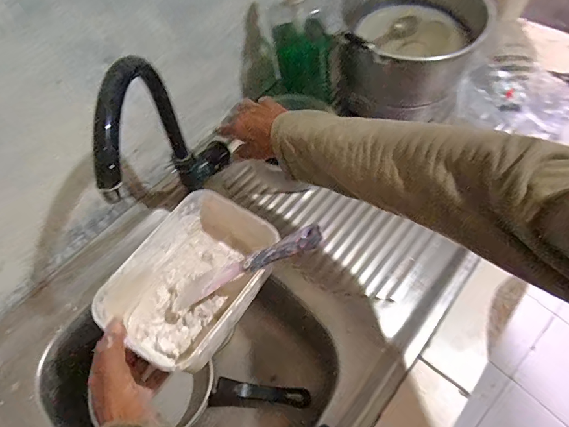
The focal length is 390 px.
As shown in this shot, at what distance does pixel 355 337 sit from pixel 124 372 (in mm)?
313

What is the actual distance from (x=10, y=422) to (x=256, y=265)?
1.317 feet

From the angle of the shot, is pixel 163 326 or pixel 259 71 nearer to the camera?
pixel 163 326

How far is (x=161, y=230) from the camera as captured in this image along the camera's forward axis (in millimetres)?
482

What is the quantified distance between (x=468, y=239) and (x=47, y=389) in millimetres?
579

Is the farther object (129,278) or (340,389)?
(340,389)

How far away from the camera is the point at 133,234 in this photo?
675mm

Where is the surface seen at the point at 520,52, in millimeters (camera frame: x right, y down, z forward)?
(433, -296, 713)

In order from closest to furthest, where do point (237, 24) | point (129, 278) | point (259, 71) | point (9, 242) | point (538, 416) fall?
point (129, 278) → point (9, 242) → point (237, 24) → point (259, 71) → point (538, 416)

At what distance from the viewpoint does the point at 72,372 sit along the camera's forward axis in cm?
57.4

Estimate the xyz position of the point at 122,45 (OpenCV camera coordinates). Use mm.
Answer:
(-213, -222, 512)

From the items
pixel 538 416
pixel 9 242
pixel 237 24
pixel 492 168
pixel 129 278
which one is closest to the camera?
pixel 492 168

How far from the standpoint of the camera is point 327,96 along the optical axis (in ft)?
2.443

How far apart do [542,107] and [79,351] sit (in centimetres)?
89.8

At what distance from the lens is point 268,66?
2.394 ft

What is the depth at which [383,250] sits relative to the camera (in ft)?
2.158

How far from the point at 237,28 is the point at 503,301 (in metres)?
0.592

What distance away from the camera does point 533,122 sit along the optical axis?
0.706m

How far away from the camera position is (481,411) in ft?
4.137

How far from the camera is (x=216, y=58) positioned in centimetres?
65.3

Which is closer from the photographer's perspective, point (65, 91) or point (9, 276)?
point (65, 91)

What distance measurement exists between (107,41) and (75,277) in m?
0.362

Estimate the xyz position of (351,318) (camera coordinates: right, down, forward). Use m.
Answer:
(0.099, 0.154, 0.567)
